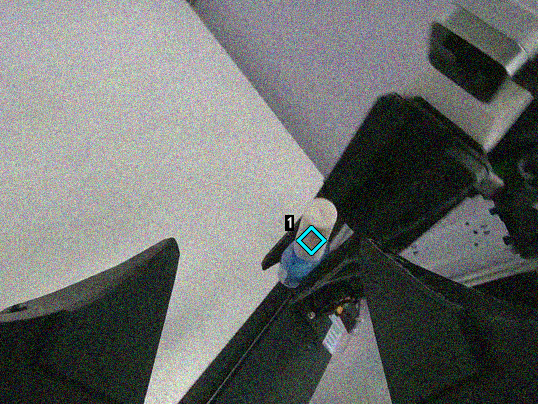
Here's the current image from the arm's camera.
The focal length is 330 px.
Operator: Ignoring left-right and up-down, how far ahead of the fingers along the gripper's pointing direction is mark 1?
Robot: 0.006 m
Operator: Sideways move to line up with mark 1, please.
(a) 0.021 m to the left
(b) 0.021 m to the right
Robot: b
